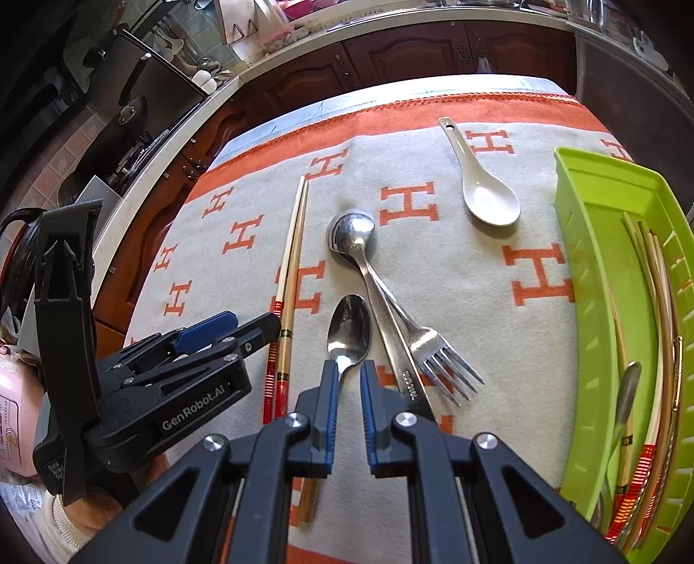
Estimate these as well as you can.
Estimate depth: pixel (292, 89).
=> 64.3 centimeters
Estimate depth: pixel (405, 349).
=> 14.6 centimeters
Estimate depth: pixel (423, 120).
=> 24.4 centimeters
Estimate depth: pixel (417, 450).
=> 6.6 centimeters
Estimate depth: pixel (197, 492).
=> 4.4 centimeters
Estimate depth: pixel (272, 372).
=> 17.1 centimeters
